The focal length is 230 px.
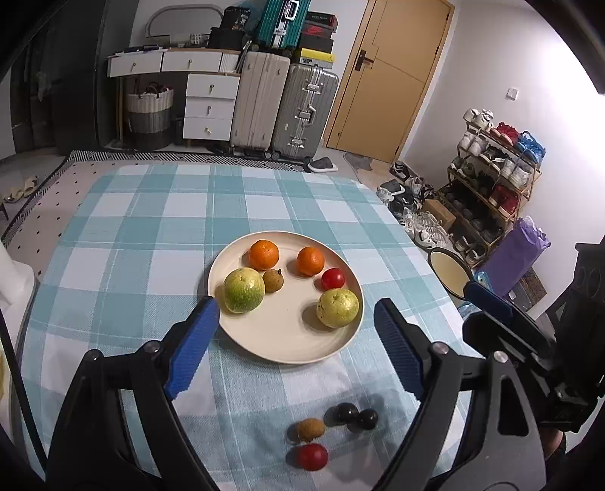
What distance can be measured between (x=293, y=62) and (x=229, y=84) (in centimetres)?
56.5

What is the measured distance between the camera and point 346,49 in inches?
72.26

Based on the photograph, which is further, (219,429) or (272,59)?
(272,59)

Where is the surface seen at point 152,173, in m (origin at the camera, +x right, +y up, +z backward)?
(-0.341, 0.149, -0.458)

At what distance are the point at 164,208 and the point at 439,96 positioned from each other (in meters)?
3.118

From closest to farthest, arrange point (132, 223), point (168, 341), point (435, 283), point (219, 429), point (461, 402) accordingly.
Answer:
point (168, 341), point (219, 429), point (461, 402), point (132, 223), point (435, 283)

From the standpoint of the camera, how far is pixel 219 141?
1.727 meters

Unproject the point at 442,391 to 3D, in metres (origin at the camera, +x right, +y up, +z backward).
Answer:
(0.047, -0.050, -0.052)

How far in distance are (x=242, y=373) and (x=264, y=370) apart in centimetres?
2.5

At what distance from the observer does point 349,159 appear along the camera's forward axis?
2.462 m

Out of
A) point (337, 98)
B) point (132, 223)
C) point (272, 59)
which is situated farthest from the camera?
point (337, 98)

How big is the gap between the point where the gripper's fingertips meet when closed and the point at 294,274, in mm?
219

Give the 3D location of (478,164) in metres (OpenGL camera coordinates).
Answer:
(1.501, 0.599, -1.423)

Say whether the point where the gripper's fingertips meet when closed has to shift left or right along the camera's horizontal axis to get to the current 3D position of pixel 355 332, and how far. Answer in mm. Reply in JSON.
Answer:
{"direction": "right", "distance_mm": 73}

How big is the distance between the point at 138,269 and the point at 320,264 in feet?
0.896

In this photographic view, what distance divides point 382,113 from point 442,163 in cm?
94.6

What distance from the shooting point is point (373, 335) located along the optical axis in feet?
0.989

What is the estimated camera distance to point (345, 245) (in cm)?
42.9

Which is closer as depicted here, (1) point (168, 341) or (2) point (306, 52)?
(1) point (168, 341)

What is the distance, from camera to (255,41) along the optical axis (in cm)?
129.5

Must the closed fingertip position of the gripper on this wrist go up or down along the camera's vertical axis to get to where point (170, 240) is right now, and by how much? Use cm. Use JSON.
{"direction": "up", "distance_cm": 2.9}

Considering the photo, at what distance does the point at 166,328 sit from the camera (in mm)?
235

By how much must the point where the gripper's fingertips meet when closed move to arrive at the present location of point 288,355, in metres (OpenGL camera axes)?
(-0.009, -0.104, -0.114)

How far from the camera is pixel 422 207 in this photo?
1677 millimetres

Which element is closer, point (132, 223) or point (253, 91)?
point (132, 223)

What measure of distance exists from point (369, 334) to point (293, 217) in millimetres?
257

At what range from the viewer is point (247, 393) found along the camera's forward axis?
8.21 inches
